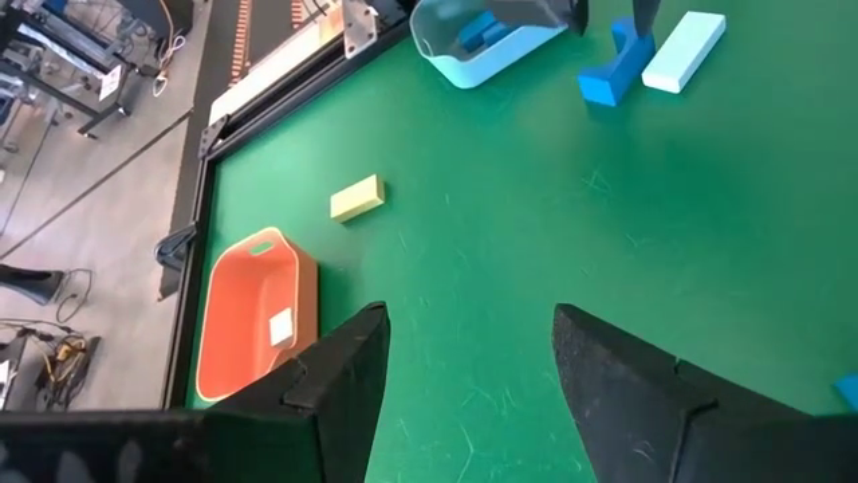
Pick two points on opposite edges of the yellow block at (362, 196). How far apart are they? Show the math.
Real size ≈ 6.2 cm
Edge pixels: (331, 212), (382, 187)
Apparent size = √((382 − 331)² + (212 − 187)²) = 57 px
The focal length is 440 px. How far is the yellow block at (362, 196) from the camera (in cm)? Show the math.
Distance from the camera = focal length × real size ÷ apparent size = 440 × 6.2 ÷ 57 = 47.9 cm
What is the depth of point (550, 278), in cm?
31.7
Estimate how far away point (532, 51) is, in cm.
41.7
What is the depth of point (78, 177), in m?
3.914
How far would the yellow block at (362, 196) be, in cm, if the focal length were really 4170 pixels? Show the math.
Distance from the camera = focal length × real size ÷ apparent size = 4170 × 6.2 ÷ 57 = 453.6 cm
